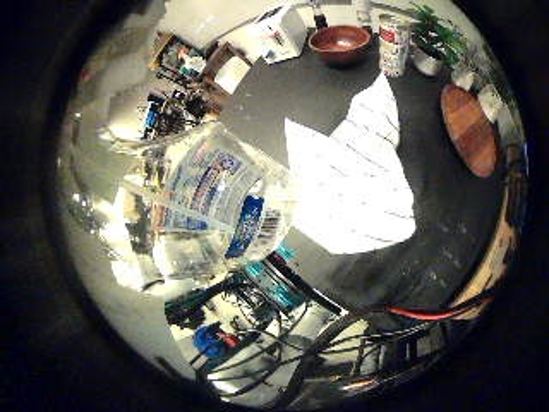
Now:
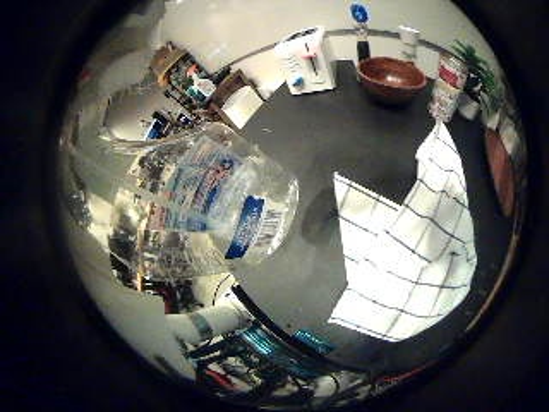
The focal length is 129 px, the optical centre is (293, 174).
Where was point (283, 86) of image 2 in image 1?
[260, 58]
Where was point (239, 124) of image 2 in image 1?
[230, 90]
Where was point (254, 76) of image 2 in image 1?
[242, 46]
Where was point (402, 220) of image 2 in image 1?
[329, 147]
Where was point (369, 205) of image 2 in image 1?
[308, 138]
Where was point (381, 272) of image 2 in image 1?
[313, 181]
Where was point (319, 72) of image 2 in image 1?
[284, 45]
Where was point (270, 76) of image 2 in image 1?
[257, 44]
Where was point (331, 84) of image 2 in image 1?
[297, 52]
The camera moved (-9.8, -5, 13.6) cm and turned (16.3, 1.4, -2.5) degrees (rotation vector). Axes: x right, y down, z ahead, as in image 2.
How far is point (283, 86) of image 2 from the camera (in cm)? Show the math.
In image 1: (260, 58)
Lens distortion: too large to triangulate
Depth by eye ≈ 50.1 cm
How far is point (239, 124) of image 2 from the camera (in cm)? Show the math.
In image 1: (230, 90)
Lens distortion: too large to triangulate
Depth by eye ≈ 92.9 cm
